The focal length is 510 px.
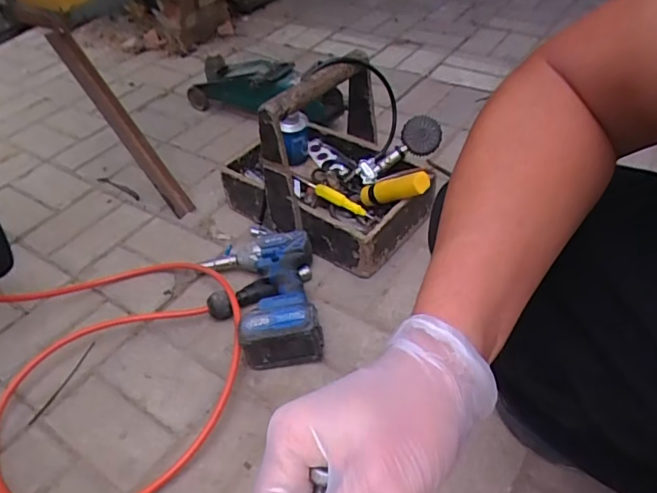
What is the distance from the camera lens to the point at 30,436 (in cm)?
68.6

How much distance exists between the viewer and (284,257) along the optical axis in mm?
828

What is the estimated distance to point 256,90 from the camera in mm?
1116

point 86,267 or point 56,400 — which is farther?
point 86,267

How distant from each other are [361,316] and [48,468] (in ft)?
1.56

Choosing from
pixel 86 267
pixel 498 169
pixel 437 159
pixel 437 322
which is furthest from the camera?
pixel 437 159

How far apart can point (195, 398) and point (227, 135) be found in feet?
2.12

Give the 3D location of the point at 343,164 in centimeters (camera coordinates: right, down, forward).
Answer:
(2.9, -15.3, 95.2)

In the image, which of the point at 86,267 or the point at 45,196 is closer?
the point at 86,267

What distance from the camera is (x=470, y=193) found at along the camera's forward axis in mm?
290

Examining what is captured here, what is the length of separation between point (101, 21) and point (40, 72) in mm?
359

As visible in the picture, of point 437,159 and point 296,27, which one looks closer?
point 437,159

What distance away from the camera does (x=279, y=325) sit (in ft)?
2.30

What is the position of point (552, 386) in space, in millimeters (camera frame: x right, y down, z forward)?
(179, 112, 405)

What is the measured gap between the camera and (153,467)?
0.65 metres

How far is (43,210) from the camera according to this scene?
103.8cm

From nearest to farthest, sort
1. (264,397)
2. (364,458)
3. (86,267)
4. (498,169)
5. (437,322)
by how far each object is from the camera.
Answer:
(364,458) < (437,322) < (498,169) < (264,397) < (86,267)

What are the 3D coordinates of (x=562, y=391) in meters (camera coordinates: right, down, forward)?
(0.187, 0.115, 0.404)

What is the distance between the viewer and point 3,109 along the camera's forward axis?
52.12 inches

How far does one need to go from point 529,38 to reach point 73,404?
61.82 inches

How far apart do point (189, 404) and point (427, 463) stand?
1.903ft

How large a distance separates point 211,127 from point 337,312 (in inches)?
23.66

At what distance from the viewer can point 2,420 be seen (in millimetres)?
698
